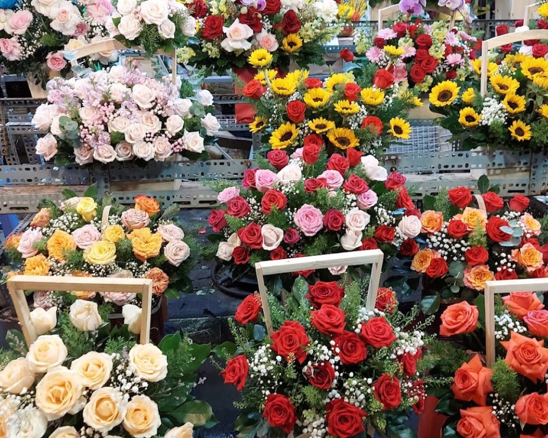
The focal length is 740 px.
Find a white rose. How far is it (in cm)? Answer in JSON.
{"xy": [46, 353], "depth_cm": 113.1}
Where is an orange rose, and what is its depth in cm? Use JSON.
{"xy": [472, 382], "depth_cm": 119.2}
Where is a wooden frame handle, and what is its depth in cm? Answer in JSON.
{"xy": [77, 285], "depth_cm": 114.8}
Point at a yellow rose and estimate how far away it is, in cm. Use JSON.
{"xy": [59, 393], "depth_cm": 109.7}
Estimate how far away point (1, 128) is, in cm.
228.5
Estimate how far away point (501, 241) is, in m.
1.545
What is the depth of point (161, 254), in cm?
162.2
